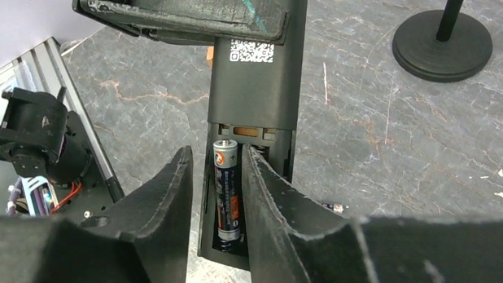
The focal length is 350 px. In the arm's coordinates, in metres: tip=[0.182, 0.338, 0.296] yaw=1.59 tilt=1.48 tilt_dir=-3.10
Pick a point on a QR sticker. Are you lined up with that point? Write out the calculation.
QR sticker: pixel (249, 52)
Going straight down, the gripper lands at: (217, 153)
Gap right in the image ≈ 0.020 m
Gap up in the image ≈ 0.034 m
Image right, in the arm's axes = (cos(yaw), sin(yaw)) = (cos(1.59), sin(1.59)) = (-0.019, 1.000)
Image up, in the arm's axes = (-sin(yaw), cos(yaw)) = (-1.000, -0.019)
Move = gap right × image right + gap up × image up = 0.020 × (-0.019, 1.000) + 0.034 × (-1.000, -0.019) = (-0.034, 0.019) m
New position = tip + move = (0.182, 0.338) + (-0.034, 0.019) = (0.148, 0.357) m
Length of the move = √((-0.034)² + 0.019²) = 0.039 m
Lined up (within 0.02 m)? 0.039 ≥ 0.02, so no
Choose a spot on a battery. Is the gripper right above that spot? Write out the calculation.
Battery: pixel (228, 187)
Going straight down, the gripper lands at: (217, 153)
Gap right in the image ≈ 0.004 m
Gap up in the image ≈ -0.013 m
Image right, in the arm's axes = (cos(yaw), sin(yaw)) = (cos(1.59), sin(1.59)) = (-0.019, 1.000)
Image up, in the arm's axes = (-sin(yaw), cos(yaw)) = (-1.000, -0.019)
Move = gap right × image right + gap up × image up = 0.004 × (-0.019, 1.000) + (-0.013) × (-1.000, -0.019) = (0.013, 0.004) m
New position = tip + move = (0.182, 0.338) + (0.013, 0.004) = (0.195, 0.342) m
Length of the move = √(0.013² + 0.004²) = 0.014 m
Lined up (within 0.02 m)? 0.014 < 0.02, so yes
